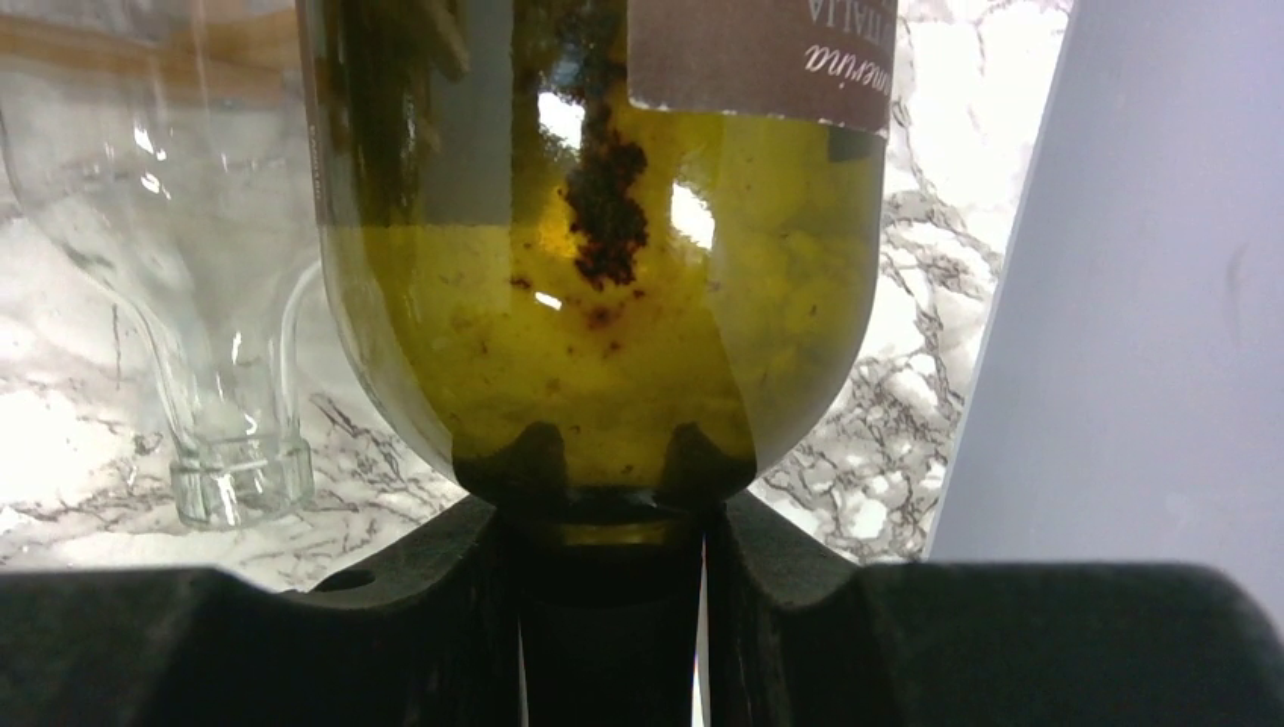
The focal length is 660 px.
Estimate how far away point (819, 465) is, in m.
0.309
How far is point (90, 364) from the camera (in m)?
0.201
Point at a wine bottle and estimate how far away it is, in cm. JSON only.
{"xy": [600, 159], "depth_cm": 7.4}
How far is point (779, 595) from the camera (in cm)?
5.9
